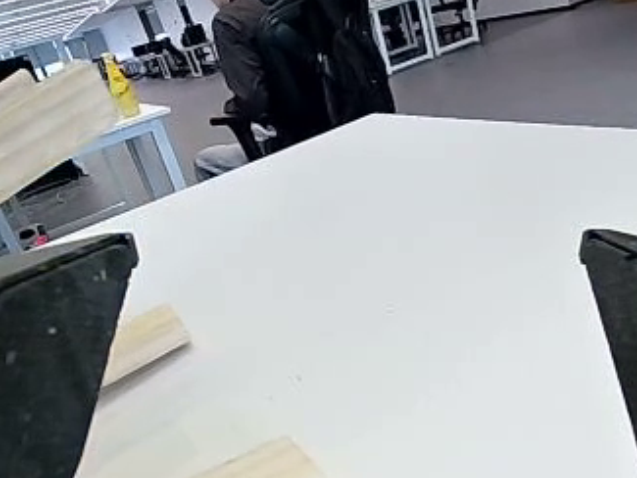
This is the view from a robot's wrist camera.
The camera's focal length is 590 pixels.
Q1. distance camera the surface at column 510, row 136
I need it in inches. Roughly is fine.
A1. 24 in

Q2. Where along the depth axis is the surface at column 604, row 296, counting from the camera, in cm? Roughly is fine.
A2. 9 cm

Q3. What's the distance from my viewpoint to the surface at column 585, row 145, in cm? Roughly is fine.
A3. 52 cm

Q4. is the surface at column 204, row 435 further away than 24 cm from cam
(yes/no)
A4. Yes

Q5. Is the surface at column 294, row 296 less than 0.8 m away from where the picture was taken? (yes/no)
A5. Yes

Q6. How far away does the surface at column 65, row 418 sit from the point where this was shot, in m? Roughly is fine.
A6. 0.08 m

